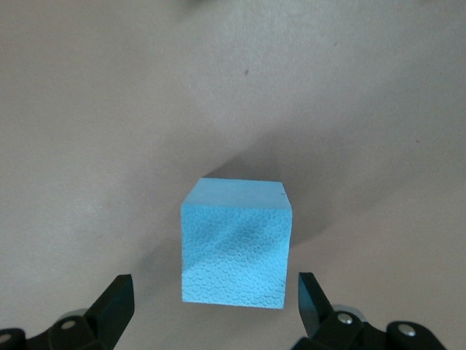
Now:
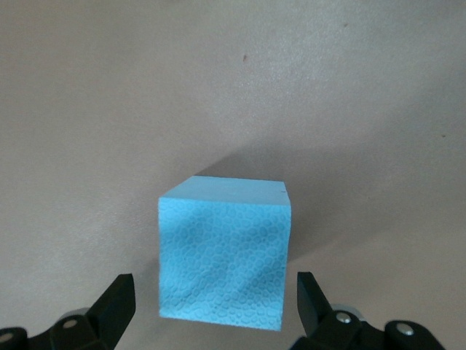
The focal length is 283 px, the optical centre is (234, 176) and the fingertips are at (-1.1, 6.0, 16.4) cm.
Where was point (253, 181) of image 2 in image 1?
[255, 183]
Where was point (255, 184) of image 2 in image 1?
[258, 186]
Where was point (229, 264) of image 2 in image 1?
[241, 258]
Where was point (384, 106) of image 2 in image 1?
[368, 116]
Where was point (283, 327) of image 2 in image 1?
[285, 306]
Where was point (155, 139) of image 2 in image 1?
[165, 145]
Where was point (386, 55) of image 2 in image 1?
[370, 72]
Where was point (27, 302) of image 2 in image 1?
[27, 295]
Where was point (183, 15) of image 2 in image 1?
[189, 33]
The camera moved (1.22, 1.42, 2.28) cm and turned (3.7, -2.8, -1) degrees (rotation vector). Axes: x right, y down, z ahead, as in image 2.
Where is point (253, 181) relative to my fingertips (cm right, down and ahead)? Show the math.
Match in image 1: (255, 183)
Lens distortion: small
Corrected for the turn = (255, 183) rotated by (-3.7, 2.8, 1) degrees = (269, 202)
Parallax in y = 202 - 181 = 21 px
Pixels from centre = 202 - 176 = 26 px
Depth = (focal length * move down - pixels from centre * move ahead) / parallax = (283 * 1.42 - 26 * 2.28) / 21 = (401.86 - 59.28) / 21 = 342.58 / 21 = 16.3 cm
Right of the camera = (x - centre x) * depth / focal length = (253 - 234) * 16.3 / 283 = 1.1 cm
Down from the camera = (y - centre y) * depth / focal length = (181 - 176) * 16.3 / 283 = 0.3 cm
From the fingertips = (right, down, depth) - fingertips = (1.1, 0.3, 16.3) - (-1.1, 6.0, 16.4) = (2.2, -5.7, -0.1) cm
Would closing now pinch that exact spot? no
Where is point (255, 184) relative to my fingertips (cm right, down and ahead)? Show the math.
Match in image 1: (258, 186)
Lens distortion: small
Corrected for the turn = (258, 186) rotated by (-3.7, 2.8, 1) degrees = (272, 205)
Parallax in y = 205 - 184 = 21 px
Pixels from centre = 205 - 176 = 29 px
Depth = (focal length * move down - pixels from centre * move ahead) / parallax = (283 * 1.42 - 29 * 2.28) / 21 = (401.86 - 66.12) / 21 = 335.74 / 21 = 16.0 cm
Right of the camera = (x - centre x) * depth / focal length = (255 - 234) * 16.0 / 283 = 1.2 cm
Down from the camera = (y - centre y) * depth / focal length = (184 - 176) * 16.0 / 283 = 0.5 cm
From the fingertips = (right, down, depth) - fingertips = (1.2, 0.5, 16.0) - (-1.1, 6.0, 16.4) = (2.3, -5.5, -0.4) cm
Would closing now pinch that exact spot? no
